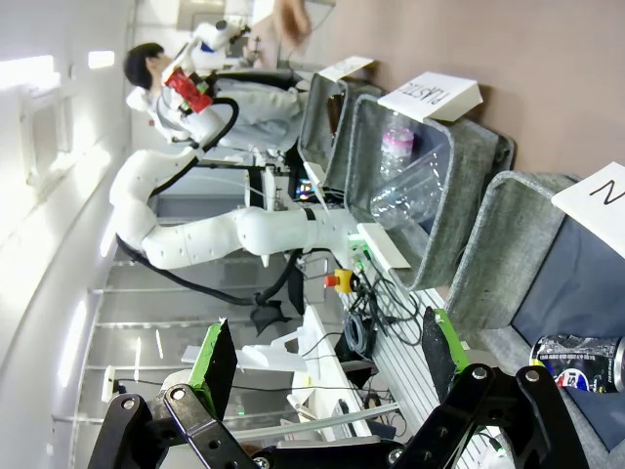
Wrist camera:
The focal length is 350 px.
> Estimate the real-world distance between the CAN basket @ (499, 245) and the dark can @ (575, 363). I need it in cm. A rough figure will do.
15
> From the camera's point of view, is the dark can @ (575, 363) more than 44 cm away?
no
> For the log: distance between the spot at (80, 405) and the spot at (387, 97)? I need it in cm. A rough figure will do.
332
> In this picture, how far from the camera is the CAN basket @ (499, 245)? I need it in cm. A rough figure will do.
35
